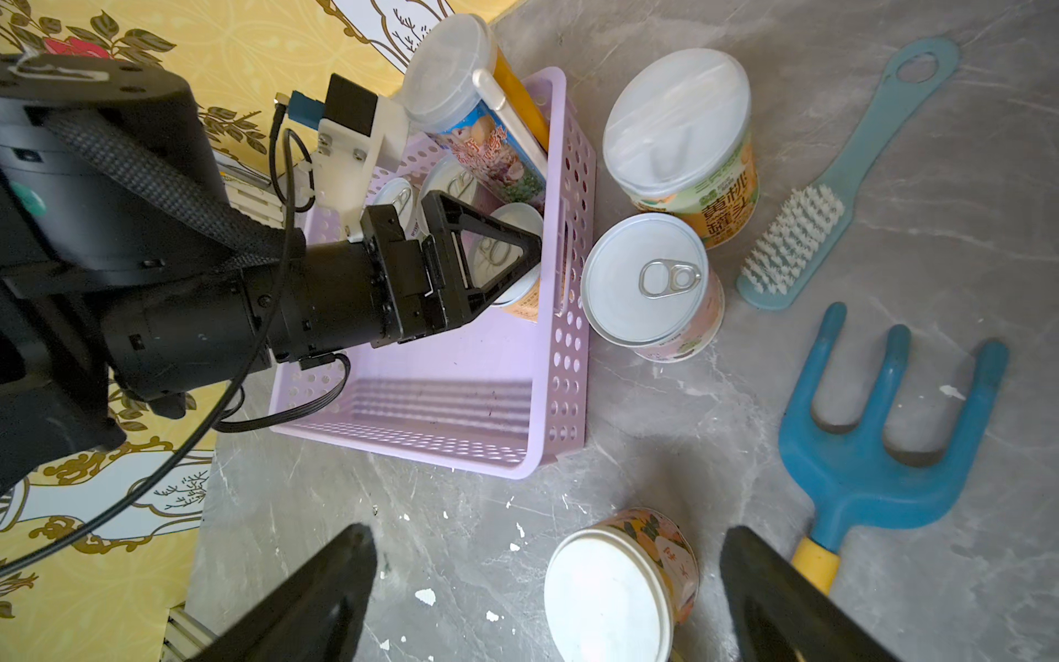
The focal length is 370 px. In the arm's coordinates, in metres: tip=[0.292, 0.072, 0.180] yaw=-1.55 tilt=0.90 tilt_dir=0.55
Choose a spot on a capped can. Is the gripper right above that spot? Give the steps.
Capped can: at (608, 590)
Spot straight below the gripper: (689, 487)
Error right in the picture ≈ -0.027 m
Error up in the picture ≈ -0.039 m
Picture right, in the arm's axes = (cos(yaw), sin(yaw)) = (cos(-1.55), sin(-1.55)) = (0.021, -1.000)
Picture up, in the arm's axes = (-sin(yaw), cos(yaw)) = (1.000, 0.021)
Move = error right * picture right + error up * picture up = -0.027 * (0.021, -1.000) + (-0.039) * (1.000, 0.021) = (-0.040, 0.026) m
Goal = tip + move = (0.292, 0.072) + (-0.040, 0.026) = (0.252, 0.098) m
Distance to move = sqrt((-0.040)^2 + 0.026^2) = 0.048 m
Lined up (within 0.02 m)? 0.048 >= 0.02, so no
